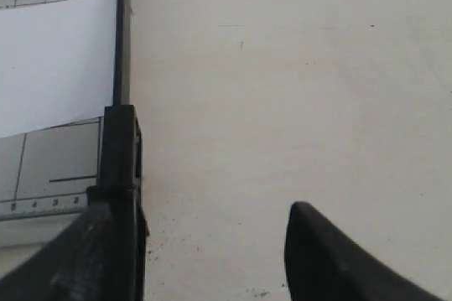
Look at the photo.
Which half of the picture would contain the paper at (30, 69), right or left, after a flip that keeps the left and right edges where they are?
left
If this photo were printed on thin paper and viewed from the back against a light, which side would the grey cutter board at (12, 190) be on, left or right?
right
